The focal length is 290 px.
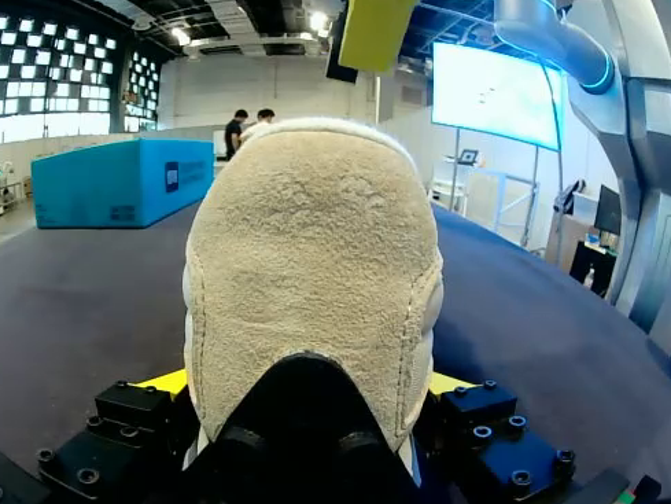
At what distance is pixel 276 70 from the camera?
223.55 inches

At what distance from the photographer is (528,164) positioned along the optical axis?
279.7 cm

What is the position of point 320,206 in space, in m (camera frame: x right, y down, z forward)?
(-0.004, -0.011, 0.073)

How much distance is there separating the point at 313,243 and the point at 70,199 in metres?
0.525

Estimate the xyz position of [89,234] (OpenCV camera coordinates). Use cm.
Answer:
(-37.9, -3.1, 33.2)

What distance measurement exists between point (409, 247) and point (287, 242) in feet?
0.107

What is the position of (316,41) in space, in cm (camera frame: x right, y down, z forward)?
(-29.7, -457.7, 511.3)

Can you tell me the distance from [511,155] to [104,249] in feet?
12.863

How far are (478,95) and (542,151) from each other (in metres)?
1.789

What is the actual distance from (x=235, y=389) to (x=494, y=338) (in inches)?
7.63

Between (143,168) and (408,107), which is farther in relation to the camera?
(408,107)

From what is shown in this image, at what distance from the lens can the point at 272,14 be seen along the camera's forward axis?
4140 mm

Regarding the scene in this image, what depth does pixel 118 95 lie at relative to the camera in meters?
4.351

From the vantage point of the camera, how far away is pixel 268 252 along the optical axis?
2.86 inches

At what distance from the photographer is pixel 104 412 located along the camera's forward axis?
57 mm

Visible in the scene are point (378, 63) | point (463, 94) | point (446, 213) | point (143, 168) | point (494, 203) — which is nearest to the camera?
point (378, 63)

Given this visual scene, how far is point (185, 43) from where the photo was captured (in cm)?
464.7

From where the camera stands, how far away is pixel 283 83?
228.47 inches

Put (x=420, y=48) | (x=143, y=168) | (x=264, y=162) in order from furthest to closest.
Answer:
(x=420, y=48), (x=143, y=168), (x=264, y=162)

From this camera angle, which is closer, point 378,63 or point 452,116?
point 378,63

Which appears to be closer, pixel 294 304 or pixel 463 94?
pixel 294 304

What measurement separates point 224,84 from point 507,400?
730.8cm

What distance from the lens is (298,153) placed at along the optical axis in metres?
0.070
